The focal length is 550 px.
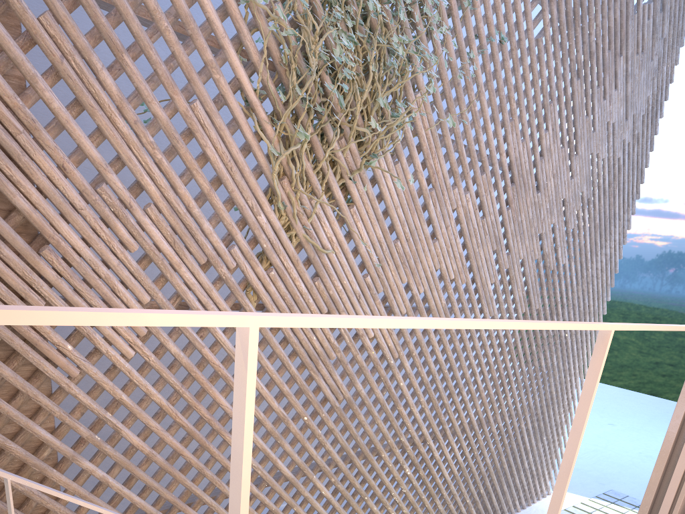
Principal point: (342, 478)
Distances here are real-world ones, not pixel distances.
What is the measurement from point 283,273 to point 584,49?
2.51 metres

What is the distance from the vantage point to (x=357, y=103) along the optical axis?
76.8 inches

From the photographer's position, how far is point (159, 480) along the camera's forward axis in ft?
6.70

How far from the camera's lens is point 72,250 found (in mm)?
1512

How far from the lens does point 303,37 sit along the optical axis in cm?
177

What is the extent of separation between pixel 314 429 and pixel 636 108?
3.46 m

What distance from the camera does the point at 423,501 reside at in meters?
3.50

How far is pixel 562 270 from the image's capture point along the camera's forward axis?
3.82 meters

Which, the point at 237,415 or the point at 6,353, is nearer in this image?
the point at 237,415

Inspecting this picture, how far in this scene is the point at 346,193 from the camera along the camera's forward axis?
223cm

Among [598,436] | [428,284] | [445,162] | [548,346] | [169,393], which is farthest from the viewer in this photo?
[598,436]

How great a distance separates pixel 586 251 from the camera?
4.05 metres

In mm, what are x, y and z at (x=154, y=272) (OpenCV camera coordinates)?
(-1076, -1175, 3145)

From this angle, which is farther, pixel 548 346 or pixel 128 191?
pixel 548 346

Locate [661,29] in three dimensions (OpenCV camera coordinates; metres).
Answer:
(2.17, -3.05, 3.73)

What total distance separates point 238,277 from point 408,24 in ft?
5.68

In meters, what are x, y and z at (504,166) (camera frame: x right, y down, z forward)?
(0.85, -1.64, 2.90)

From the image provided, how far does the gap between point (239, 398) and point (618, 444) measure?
790cm

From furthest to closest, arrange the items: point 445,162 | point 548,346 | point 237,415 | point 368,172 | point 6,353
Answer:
point 548,346 → point 368,172 → point 445,162 → point 6,353 → point 237,415

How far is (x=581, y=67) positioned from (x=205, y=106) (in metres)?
2.60

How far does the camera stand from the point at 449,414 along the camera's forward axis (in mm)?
3372

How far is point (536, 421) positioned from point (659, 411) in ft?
21.9

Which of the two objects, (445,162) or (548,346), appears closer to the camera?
(445,162)
